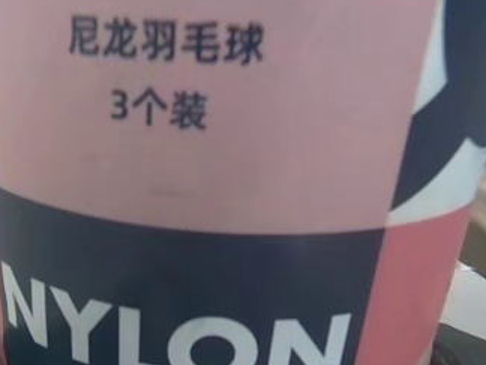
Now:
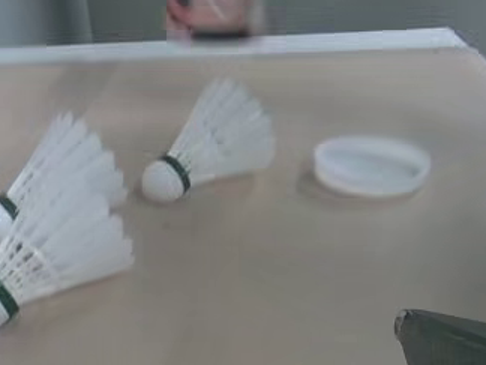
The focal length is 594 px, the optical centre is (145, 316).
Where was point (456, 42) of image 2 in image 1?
hidden
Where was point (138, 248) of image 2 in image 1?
out of view
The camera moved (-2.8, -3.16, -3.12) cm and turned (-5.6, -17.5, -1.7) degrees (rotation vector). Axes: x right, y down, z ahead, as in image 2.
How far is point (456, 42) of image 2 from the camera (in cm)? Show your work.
Match in image 1: hidden, so can't triangulate
Depth ≈ 66.1 cm
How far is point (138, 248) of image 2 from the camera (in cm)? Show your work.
Match in image 1: out of view, so can't triangulate
Depth ≈ 33.3 cm
